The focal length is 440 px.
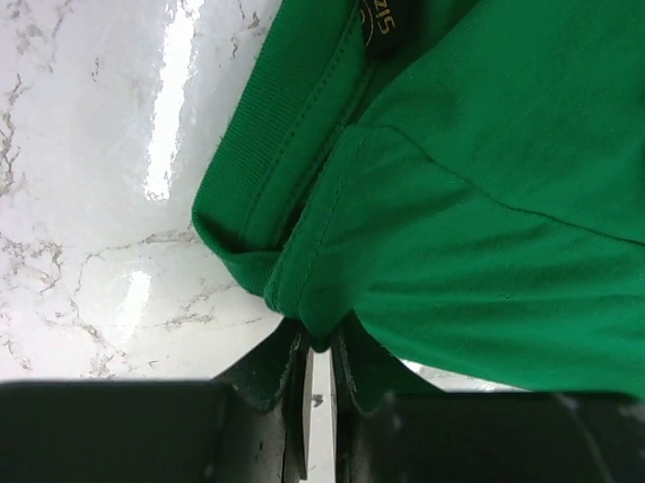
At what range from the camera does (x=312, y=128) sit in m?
0.116

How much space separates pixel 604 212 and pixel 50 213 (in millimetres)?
166

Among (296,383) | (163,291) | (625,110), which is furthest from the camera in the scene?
(163,291)

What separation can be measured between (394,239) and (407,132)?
0.103 ft

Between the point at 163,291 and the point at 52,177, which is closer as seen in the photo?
the point at 52,177

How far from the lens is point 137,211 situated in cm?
12.8

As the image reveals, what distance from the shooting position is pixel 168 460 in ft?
0.105

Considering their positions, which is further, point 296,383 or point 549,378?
point 549,378

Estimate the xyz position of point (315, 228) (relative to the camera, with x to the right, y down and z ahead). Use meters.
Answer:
(-0.002, -0.004, 0.129)

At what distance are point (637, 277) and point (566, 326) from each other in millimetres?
28

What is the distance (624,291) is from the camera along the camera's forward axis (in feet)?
0.495

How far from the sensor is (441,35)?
0.350ft

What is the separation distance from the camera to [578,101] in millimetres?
118

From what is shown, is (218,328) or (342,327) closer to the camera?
(342,327)

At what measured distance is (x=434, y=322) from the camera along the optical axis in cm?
15.0

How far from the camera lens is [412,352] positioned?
0.158 metres

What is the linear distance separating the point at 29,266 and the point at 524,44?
0.506ft

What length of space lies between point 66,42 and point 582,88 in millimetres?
129

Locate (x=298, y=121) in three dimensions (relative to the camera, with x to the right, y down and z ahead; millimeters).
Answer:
(-6, -31, 115)

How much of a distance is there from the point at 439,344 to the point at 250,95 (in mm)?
105

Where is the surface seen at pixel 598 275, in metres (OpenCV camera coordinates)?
(0.092, 0.011, 0.145)

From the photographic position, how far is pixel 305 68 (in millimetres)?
109

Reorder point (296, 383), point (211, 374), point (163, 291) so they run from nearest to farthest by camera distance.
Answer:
point (296, 383) → point (163, 291) → point (211, 374)
